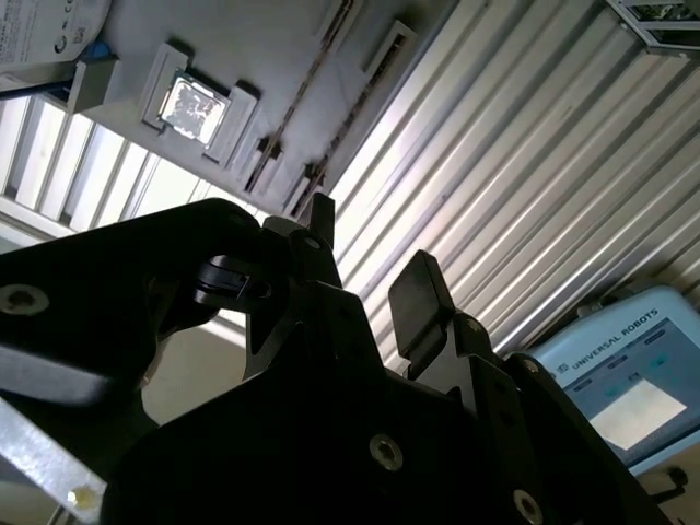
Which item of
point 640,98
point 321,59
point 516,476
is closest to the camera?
point 516,476

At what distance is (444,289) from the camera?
0.443 ft

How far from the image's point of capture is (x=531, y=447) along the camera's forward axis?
0.077 metres

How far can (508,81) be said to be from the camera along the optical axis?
0.950 feet

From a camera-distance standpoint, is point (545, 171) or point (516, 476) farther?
point (545, 171)

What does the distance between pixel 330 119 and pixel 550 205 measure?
0.597ft

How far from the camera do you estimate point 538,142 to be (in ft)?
1.018

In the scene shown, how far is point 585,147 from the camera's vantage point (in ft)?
1.025

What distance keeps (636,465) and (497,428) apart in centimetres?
49.3

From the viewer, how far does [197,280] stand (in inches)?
3.88

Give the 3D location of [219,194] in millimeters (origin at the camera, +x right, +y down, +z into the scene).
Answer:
(-97, -51, 324)

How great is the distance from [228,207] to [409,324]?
0.065 metres

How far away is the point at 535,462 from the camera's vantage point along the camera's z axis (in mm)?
75

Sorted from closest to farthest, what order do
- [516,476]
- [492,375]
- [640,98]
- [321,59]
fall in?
[516,476] → [492,375] → [321,59] → [640,98]

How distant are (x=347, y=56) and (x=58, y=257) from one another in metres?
0.243

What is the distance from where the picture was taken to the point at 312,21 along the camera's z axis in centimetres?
26.3

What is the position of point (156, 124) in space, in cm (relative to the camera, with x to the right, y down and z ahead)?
(-12.6, -9.0, 28.3)

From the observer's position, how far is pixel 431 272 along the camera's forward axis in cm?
14.0

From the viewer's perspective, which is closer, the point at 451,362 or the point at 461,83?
the point at 451,362

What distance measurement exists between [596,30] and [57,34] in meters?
0.316

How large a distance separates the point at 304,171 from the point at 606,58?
215 mm

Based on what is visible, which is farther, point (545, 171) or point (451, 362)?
point (545, 171)

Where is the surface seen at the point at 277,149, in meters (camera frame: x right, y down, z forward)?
(-0.050, -0.078, 0.301)
